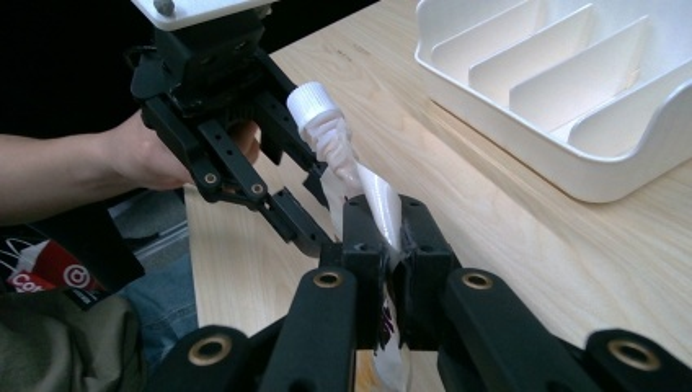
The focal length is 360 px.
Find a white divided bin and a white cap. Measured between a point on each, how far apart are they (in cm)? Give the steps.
White divided bin: at (560, 74), depth: about 25.8 cm
White cap: at (310, 105), depth: about 12.1 cm
Gap in the image plane: about 17.9 cm
Depth gap = 25.8 - 12.1 = 13.7 cm
Total distance = sqrt(gap in the image plane^2 + depth gap^2) = sqrt(17.9^2 + 13.7^2) = 22.5 cm
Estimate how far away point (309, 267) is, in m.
0.28
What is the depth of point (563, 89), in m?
0.27
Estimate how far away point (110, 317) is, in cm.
38.8
